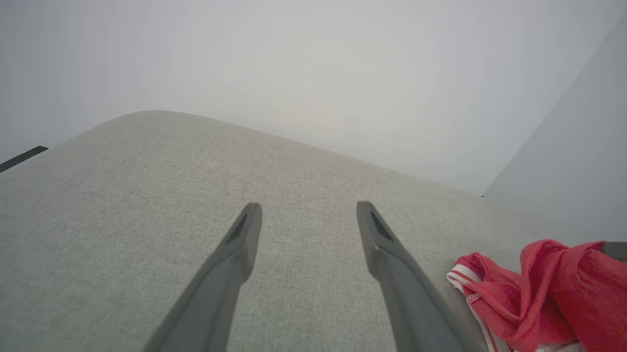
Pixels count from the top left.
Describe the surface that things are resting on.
It is a broad, light grey surface with a fabric-like texture, next to pale walls.
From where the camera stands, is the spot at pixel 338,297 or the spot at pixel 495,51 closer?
The spot at pixel 338,297
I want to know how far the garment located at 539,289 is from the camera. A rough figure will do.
About 17 centimeters
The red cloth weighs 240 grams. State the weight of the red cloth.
The red cloth weighs 240 grams.
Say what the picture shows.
The picture shows an open gripper above a grey textured surface, with a crumpled red and white cloth on the right.
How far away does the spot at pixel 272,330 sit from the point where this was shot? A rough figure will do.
About 17 centimeters
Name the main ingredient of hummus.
Chickpeas
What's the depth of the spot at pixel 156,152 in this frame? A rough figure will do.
About 31 centimeters
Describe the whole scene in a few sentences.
Two grey gripper fingers reach over a wide, light grey textured surface. A crumpled red cloth with white trim lies on the right, with something dark grey beside it at the edge of the view. Plain pale walls meet in a corner behind the surface.
